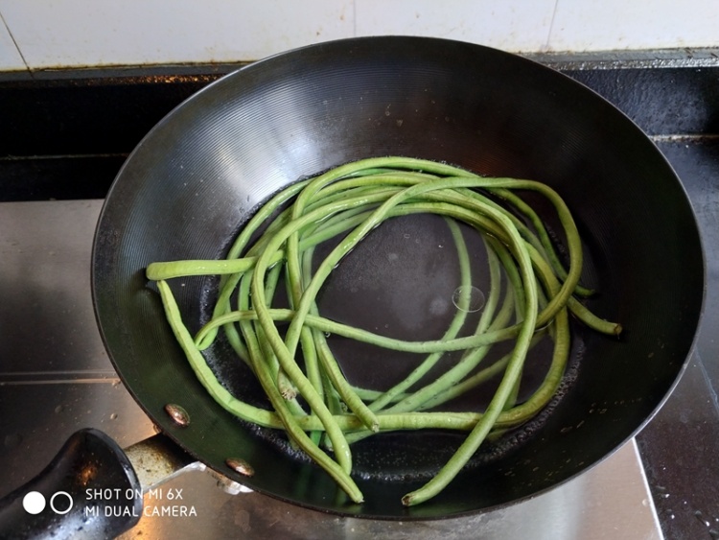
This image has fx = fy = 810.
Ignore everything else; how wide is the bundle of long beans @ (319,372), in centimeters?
About 20.9 cm across.
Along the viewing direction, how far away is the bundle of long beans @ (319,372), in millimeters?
393 mm, roughly.
